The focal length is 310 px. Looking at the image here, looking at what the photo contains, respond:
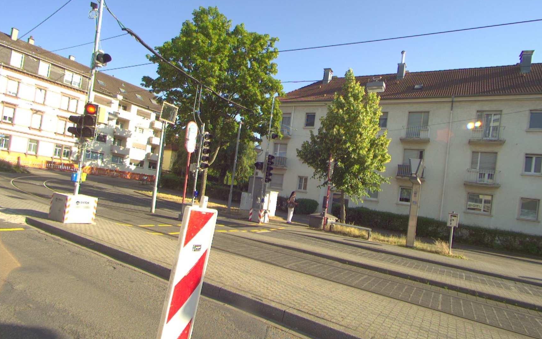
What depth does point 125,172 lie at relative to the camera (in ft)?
172

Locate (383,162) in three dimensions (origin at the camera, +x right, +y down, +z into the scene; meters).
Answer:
(5.66, -0.32, 15.75)

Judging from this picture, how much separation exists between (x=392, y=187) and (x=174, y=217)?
18.5 metres

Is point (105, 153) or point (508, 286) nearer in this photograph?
point (508, 286)

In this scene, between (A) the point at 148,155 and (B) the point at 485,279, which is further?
(A) the point at 148,155

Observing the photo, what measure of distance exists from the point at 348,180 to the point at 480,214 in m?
13.3

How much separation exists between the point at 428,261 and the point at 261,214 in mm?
7422

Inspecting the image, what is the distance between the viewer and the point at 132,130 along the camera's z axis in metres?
53.0

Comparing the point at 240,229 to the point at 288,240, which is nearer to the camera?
the point at 288,240

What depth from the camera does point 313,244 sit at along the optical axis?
11.0 m

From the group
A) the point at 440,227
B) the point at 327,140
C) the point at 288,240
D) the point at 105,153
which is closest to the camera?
the point at 288,240

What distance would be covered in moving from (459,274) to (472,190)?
15964 mm

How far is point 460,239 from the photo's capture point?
62.5 feet

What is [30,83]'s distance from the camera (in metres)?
41.0

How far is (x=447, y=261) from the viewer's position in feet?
35.2

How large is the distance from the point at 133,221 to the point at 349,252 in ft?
23.5

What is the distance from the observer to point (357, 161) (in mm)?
14808

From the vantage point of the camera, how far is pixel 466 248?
56.7 feet

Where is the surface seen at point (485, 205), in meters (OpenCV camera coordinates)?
(15.35, 2.47, 22.30)

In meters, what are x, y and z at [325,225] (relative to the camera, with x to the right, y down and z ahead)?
(2.56, 2.54, 14.72)

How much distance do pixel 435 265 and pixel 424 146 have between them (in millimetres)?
16111

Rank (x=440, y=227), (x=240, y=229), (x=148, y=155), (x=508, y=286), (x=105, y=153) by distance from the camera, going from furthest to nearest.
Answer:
1. (x=148, y=155)
2. (x=105, y=153)
3. (x=440, y=227)
4. (x=240, y=229)
5. (x=508, y=286)

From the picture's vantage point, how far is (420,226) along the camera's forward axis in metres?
19.8
